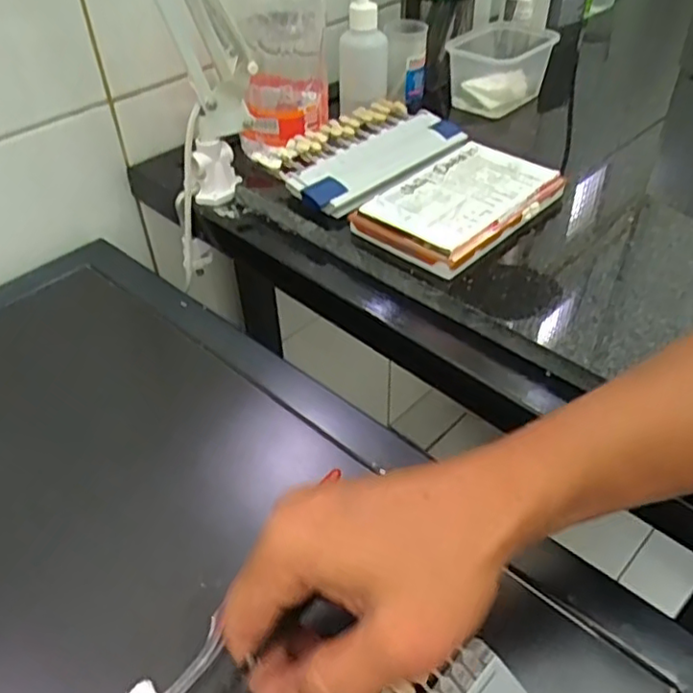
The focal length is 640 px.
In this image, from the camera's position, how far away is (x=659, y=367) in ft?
0.979

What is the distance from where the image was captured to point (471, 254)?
446 millimetres

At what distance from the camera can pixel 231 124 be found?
0.538 metres

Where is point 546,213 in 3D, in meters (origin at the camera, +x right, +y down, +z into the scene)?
(0.157, -0.104, 0.504)

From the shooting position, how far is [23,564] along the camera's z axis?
1.802ft

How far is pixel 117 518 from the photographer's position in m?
0.569

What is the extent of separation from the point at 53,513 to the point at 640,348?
1.603 feet

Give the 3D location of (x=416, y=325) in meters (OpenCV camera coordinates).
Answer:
(0.050, -0.015, 0.462)

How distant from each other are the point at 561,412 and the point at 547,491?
0.141ft

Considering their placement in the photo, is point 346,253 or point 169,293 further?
point 169,293

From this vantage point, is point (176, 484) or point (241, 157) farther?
point (241, 157)

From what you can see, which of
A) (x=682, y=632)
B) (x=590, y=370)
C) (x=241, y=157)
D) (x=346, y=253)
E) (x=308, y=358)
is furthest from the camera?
(x=308, y=358)

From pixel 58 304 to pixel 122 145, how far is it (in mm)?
167

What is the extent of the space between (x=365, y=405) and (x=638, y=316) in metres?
0.505

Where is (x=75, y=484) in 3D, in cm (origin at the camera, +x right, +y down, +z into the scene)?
(-23.8, 12.1, 56.4)

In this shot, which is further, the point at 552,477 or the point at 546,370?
the point at 546,370

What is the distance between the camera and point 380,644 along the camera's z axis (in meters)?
0.229

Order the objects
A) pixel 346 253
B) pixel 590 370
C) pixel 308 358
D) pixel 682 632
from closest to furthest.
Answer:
1. pixel 682 632
2. pixel 590 370
3. pixel 346 253
4. pixel 308 358

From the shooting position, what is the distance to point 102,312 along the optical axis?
0.554 m

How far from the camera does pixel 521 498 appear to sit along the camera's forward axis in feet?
0.841

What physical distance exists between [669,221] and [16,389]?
54.7cm

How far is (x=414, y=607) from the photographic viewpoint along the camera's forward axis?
0.758ft

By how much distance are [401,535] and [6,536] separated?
1.461 feet
